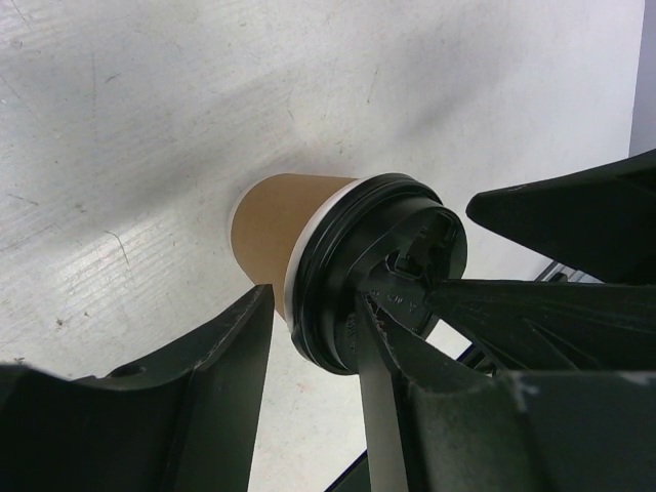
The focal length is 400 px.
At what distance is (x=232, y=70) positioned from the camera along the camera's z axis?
7.96 inches

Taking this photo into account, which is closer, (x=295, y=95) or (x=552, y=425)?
(x=552, y=425)

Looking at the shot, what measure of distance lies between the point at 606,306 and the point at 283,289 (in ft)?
0.357

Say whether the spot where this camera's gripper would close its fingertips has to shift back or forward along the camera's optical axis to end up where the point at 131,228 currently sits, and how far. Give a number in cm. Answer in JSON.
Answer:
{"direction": "forward", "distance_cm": 4.8}

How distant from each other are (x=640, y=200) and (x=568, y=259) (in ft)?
0.136

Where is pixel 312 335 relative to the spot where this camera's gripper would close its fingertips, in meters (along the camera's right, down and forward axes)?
(0.000, 0.016, 0.007)

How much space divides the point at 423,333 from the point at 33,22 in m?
0.205

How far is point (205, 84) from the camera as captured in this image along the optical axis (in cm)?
19.7

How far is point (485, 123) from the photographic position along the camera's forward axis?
1.088 ft

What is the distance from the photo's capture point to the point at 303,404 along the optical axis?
30.9cm

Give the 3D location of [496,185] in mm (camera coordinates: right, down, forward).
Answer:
(156, -60, 368)

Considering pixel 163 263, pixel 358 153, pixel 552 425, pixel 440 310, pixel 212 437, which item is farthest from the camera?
pixel 358 153

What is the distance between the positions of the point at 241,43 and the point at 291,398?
0.774ft

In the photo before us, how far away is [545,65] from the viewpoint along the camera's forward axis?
355 millimetres

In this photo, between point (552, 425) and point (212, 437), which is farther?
point (212, 437)

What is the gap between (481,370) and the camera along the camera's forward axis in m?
0.434

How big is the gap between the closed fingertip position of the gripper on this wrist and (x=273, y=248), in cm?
3.6

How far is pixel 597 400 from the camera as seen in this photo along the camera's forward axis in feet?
0.105

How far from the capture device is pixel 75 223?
18.3 cm

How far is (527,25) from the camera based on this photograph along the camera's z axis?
12.79 inches

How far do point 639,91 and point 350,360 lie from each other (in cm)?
54.3

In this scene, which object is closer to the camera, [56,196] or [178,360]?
[178,360]

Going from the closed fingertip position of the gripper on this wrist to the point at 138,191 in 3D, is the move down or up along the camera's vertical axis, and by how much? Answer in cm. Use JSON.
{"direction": "up", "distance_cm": 4.6}

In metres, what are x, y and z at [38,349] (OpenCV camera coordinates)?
(-0.137, 0.047, 0.190)

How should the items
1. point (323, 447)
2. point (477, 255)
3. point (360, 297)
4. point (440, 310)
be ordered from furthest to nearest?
point (477, 255), point (323, 447), point (440, 310), point (360, 297)

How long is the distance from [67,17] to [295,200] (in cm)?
11.6

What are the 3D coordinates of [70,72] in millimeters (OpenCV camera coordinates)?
(-106, -74, 165)
